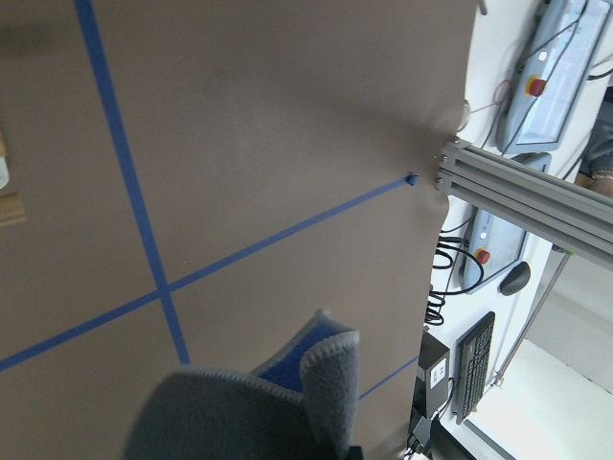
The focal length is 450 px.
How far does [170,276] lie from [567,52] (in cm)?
78.9

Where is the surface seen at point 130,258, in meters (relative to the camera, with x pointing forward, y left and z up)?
(0.376, 0.149, -0.022)

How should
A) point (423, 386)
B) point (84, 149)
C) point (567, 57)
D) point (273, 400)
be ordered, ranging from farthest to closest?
1. point (423, 386)
2. point (567, 57)
3. point (84, 149)
4. point (273, 400)

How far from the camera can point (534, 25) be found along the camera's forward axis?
29.51 inches

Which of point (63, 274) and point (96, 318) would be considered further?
point (96, 318)

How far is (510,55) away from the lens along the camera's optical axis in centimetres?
74.9

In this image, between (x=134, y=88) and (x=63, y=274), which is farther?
(x=63, y=274)

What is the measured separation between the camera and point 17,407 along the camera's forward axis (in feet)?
1.229

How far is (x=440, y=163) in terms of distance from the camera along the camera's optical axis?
0.575 metres

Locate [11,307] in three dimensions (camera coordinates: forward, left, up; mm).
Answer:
(334, 222, -56)

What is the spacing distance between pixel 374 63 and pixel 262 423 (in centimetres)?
38.1

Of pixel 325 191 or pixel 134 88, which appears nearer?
pixel 134 88

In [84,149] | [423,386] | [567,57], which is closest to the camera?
[84,149]

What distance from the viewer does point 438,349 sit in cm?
101.0

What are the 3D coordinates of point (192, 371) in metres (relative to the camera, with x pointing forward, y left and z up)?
(0.163, 0.042, -0.051)

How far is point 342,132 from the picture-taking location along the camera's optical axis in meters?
0.459

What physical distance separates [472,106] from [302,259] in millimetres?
449

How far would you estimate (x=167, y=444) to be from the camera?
0.511ft

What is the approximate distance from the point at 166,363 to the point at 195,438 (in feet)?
1.066

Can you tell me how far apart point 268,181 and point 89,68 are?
0.598 feet

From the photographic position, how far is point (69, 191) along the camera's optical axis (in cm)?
32.2

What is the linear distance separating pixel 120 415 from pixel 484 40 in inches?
27.89

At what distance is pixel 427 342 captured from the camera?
39.79 inches
